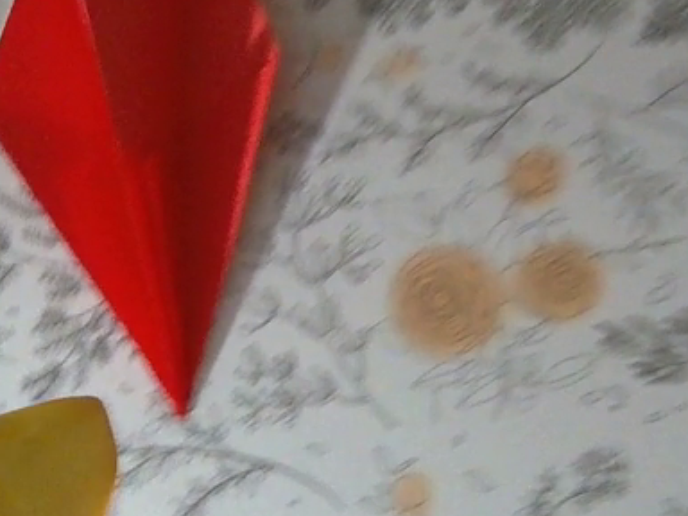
In gripper-forward terms, how far away is the red paper plane from the tips?
a) 0.442 meters
b) 0.269 meters
c) 0.164 meters
d) 0.727 meters
c) 0.164 meters
What direction, left or right, puts the gripper in line with the red paper plane?
a) left
b) right
a) left
